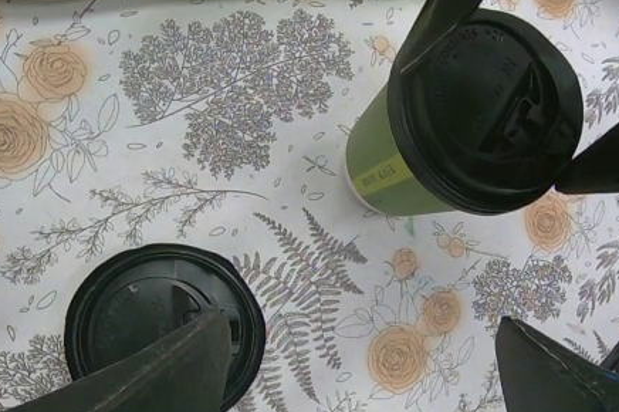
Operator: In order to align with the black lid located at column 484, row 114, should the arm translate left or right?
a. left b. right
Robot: b
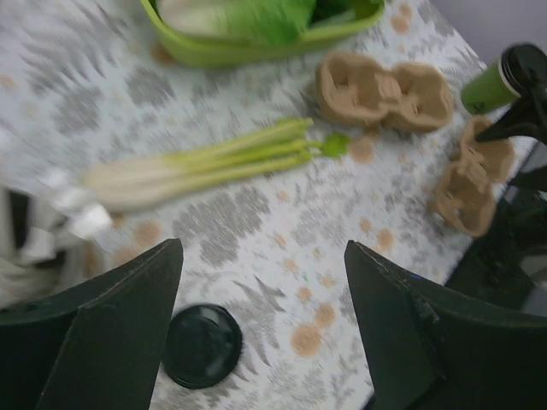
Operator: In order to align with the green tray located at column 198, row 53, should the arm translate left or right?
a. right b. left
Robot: b
